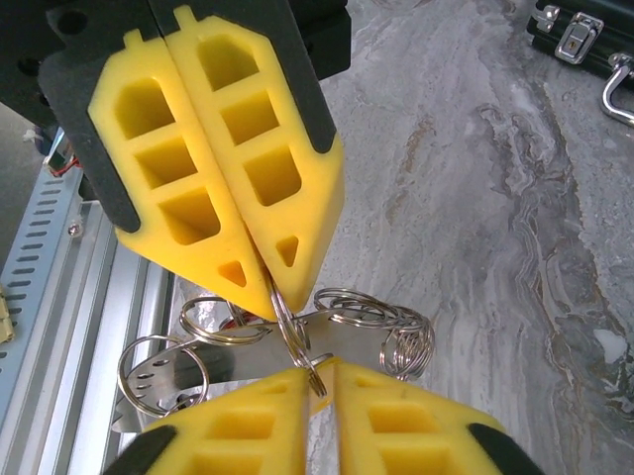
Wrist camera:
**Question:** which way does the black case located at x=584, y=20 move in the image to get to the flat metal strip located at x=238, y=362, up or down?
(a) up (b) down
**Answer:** b

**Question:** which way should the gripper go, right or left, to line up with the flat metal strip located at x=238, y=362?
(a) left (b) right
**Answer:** a

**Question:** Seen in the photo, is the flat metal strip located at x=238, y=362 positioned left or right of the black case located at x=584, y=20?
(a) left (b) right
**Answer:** a

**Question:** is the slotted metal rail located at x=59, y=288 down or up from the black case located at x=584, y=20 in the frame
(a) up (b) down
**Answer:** b

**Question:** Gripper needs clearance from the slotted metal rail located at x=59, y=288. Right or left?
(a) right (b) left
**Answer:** a

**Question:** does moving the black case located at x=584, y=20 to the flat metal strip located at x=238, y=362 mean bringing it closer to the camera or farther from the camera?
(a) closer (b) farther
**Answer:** a

